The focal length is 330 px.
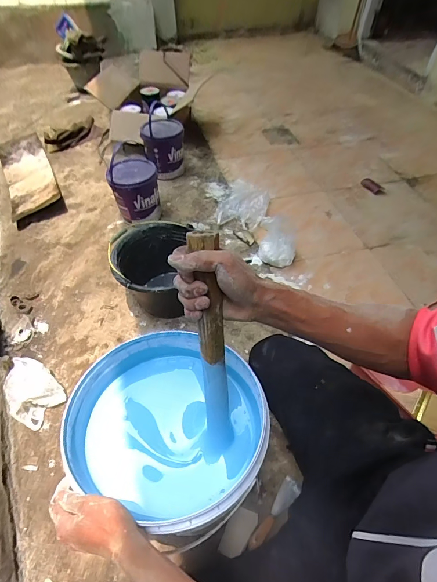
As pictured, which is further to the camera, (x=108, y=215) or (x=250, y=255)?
(x=108, y=215)

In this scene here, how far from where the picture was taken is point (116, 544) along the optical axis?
1.104 ft

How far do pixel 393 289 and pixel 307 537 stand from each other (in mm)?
935

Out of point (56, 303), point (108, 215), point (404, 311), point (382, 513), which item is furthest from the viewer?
point (108, 215)

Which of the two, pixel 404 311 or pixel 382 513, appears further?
pixel 404 311

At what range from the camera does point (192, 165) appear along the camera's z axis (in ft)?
5.773

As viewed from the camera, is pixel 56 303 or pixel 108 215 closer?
pixel 56 303

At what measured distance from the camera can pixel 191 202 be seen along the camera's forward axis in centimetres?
152.1

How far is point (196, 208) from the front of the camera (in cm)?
148.9

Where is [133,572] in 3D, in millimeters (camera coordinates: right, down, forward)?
(-91, 300, 309)

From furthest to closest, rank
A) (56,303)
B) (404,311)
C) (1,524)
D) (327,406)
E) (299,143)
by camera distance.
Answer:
(299,143) > (56,303) > (1,524) > (327,406) > (404,311)

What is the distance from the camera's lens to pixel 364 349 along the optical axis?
0.408m

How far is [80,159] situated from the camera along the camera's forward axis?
1.798 meters

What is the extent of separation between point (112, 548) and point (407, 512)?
328mm

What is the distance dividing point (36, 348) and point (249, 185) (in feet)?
3.606

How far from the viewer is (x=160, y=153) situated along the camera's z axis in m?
1.559

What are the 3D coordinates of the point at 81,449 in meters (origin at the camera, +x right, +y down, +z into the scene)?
(-0.212, 0.248, 0.481)

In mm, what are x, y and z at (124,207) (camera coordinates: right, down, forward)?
(-365, -309, 1362)

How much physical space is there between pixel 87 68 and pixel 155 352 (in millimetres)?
2365

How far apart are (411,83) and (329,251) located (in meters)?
1.815

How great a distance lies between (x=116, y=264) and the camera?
0.997m

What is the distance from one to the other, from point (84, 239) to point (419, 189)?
1.483 meters

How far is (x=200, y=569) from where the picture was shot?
43.4cm
